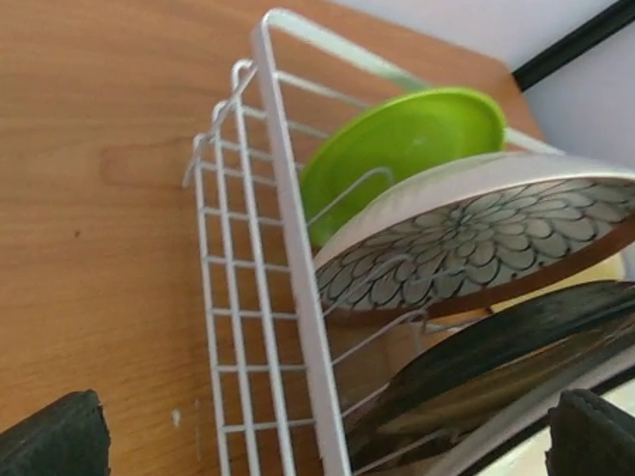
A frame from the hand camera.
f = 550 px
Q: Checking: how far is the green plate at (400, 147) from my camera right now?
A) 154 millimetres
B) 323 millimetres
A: B
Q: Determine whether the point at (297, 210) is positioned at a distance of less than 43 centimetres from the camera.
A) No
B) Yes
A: B
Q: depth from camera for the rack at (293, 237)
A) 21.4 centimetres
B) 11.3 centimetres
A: A
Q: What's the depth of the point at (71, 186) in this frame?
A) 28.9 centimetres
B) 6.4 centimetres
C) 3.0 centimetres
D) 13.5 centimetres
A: A
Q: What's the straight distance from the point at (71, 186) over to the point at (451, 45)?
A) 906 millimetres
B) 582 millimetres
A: B
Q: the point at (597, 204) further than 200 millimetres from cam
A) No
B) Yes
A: B
